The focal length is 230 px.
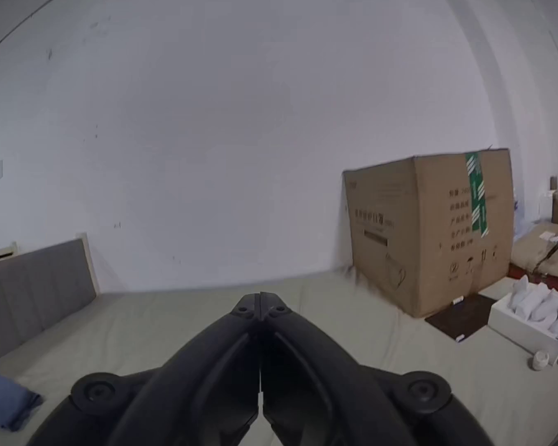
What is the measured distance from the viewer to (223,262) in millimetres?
1176

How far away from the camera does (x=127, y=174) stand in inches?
42.05

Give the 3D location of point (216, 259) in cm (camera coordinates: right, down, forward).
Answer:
(-32.2, 19.3, 117.1)

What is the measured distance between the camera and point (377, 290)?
34.54 inches

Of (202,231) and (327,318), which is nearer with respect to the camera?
(327,318)

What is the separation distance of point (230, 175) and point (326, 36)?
996mm

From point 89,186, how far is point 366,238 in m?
1.519

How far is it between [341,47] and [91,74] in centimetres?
158.3

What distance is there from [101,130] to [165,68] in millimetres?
524

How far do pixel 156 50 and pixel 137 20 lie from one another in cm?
35.8

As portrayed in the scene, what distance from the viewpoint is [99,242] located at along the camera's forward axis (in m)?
1.099

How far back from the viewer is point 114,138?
1030 millimetres

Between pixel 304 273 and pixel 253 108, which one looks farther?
pixel 304 273

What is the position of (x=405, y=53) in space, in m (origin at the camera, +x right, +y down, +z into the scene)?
(0.847, -1.046, 1.084)

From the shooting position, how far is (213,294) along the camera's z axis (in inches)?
42.02

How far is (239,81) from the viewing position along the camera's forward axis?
1.055 metres

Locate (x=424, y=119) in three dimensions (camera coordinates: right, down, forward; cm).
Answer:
(90.3, -60.2, 115.7)

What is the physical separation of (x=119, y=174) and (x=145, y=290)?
26.71 inches

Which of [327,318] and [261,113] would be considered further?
[261,113]

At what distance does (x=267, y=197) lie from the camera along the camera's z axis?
3.784 ft

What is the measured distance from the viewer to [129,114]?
102.0 cm
